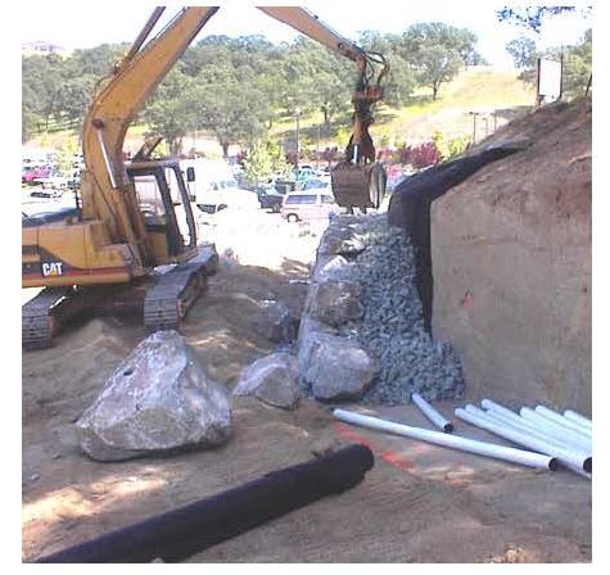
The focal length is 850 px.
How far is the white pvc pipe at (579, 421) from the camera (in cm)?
639.5
